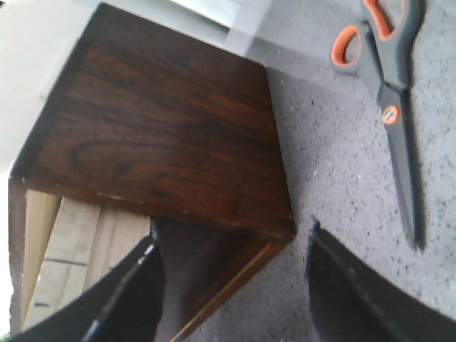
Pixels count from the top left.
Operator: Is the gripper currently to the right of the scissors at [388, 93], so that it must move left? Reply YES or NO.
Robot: NO
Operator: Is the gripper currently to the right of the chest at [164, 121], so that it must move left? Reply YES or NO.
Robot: YES
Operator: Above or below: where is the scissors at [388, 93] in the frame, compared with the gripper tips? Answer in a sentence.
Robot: In the frame, the scissors at [388, 93] is above the gripper tips.
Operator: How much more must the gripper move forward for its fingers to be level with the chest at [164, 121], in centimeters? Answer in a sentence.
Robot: The approach-axis offset between the TCP and the chest at [164, 121] is 19.7 centimeters.
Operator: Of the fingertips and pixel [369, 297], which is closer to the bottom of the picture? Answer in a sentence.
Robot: Pixel [369, 297] is nearer the bottom of the picture than the fingertips.
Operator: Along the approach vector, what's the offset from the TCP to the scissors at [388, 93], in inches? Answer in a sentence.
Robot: Only counting the approach direction, the scissors at [388, 93] is forward of the fingertip plane by 4.2 inches.
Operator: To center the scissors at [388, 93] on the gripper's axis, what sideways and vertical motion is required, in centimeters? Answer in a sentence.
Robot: In the gripper frame, pointing the fingers straight at the scissors at [388, 93] calls for a shift of 9.3 centimeters right and 3.7 centimeters up.
